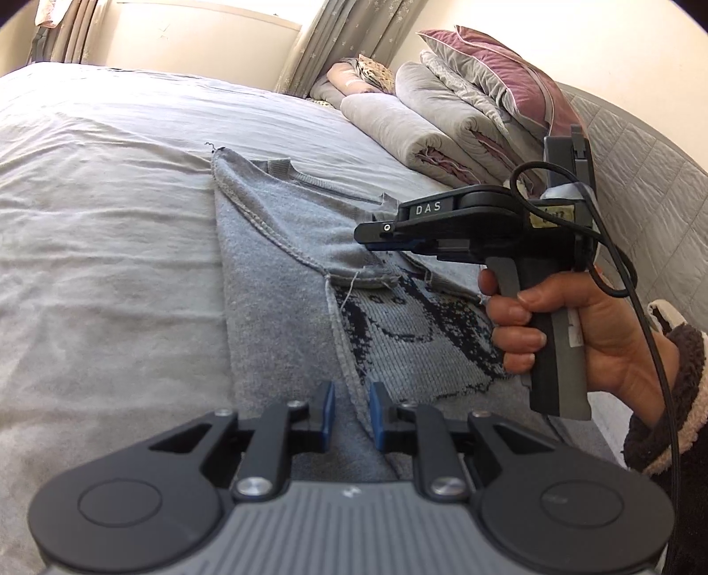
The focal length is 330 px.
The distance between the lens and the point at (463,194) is 172 mm.
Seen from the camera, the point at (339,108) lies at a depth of 1640 mm.
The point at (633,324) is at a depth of 151 mm.
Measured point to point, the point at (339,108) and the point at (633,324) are 1913 mm apart.
